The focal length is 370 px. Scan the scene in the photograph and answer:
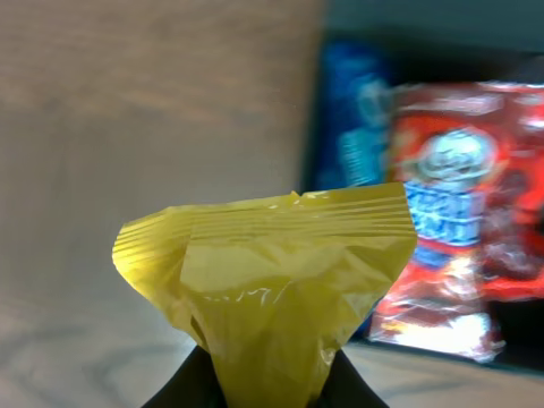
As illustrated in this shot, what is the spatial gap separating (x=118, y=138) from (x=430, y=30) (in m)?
0.24

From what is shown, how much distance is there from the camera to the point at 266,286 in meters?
0.07

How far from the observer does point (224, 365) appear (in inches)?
2.63

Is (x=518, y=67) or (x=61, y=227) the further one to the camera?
(x=61, y=227)

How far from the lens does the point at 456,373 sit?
0.925 ft

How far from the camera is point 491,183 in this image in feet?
0.61

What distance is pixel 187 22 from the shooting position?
296mm

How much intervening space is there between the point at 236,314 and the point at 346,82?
182mm

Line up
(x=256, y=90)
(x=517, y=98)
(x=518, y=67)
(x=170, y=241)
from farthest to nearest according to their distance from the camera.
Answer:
1. (x=256, y=90)
2. (x=518, y=67)
3. (x=517, y=98)
4. (x=170, y=241)

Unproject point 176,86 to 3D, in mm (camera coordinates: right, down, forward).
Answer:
(-78, -95, 296)

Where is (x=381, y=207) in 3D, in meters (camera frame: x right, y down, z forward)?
(0.024, 0.001, 0.080)

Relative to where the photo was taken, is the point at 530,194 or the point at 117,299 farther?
the point at 117,299

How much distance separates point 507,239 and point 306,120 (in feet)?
0.53

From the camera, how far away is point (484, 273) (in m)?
0.24

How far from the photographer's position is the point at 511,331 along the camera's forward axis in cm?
26.3

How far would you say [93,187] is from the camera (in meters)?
0.30

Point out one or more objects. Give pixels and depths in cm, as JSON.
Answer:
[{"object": "yellow packet", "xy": [263, 272], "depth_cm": 7.1}]
